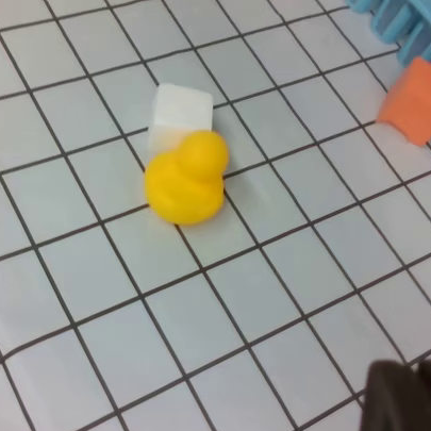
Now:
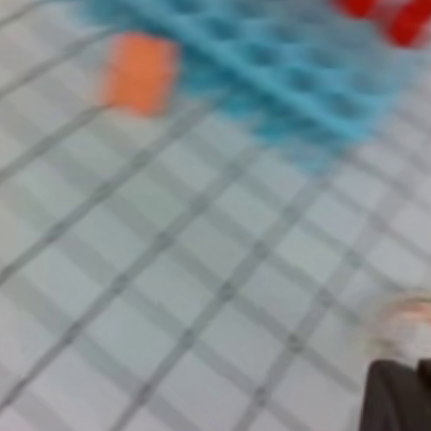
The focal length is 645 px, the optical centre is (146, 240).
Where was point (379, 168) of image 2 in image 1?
out of view
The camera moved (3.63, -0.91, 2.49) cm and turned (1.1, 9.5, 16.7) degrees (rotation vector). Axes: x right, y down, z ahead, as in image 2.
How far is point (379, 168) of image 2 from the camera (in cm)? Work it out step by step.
In image 1: out of view, so can't triangulate
Estimated depth ≈ 40.5 cm
